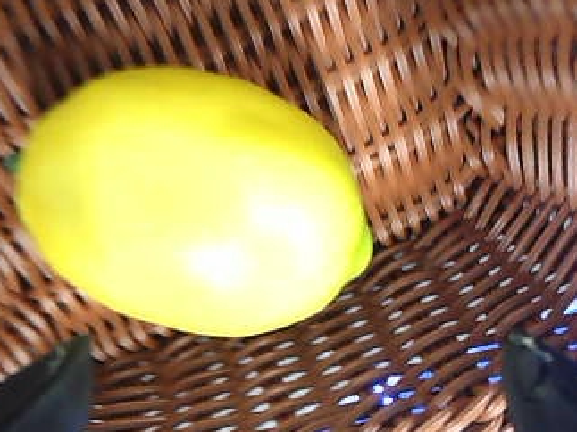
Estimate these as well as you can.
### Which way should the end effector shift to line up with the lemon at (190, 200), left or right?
The lemon at (190, 200)? left.

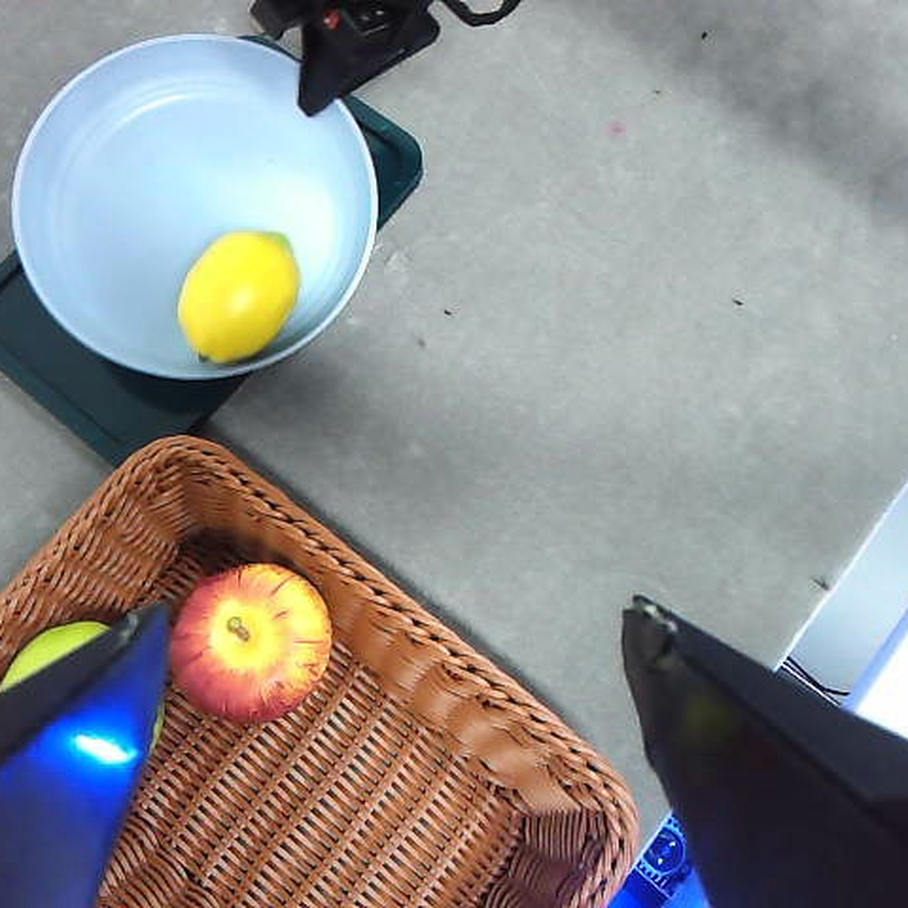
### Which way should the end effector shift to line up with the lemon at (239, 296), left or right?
The lemon at (239, 296)? left.

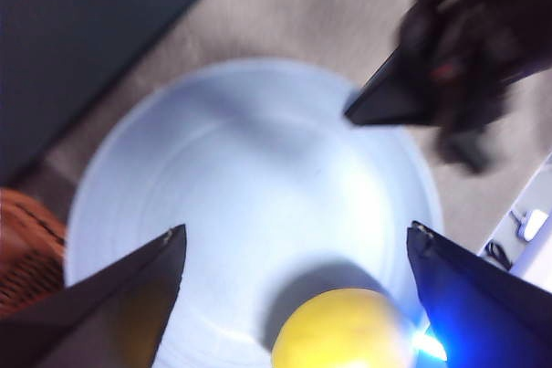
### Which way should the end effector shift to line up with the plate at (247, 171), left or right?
The plate at (247, 171)? left.

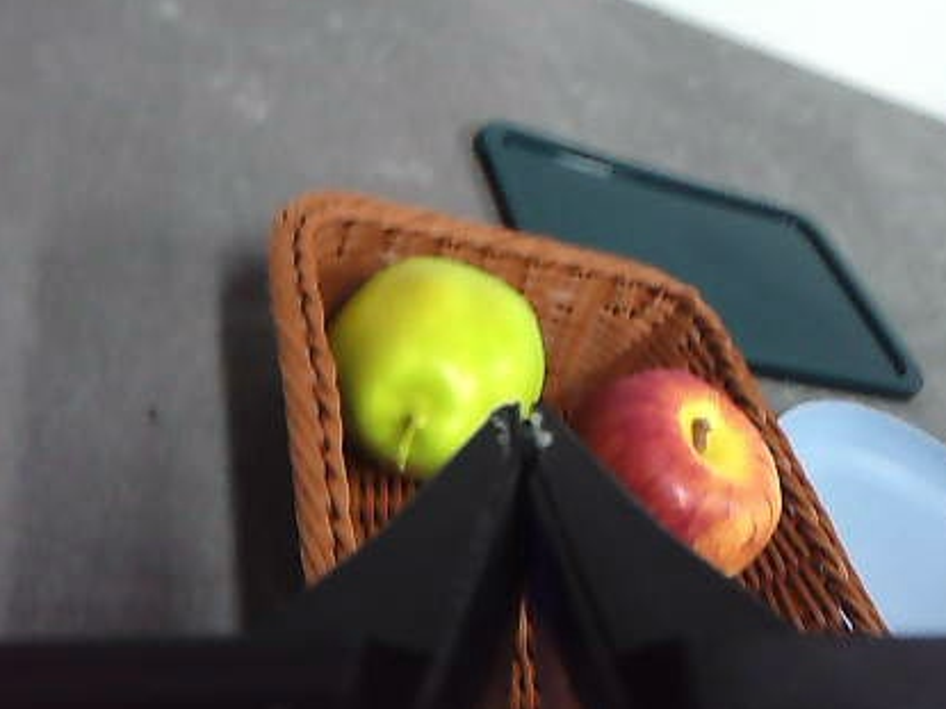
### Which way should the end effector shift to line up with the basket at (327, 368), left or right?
The basket at (327, 368)? left.

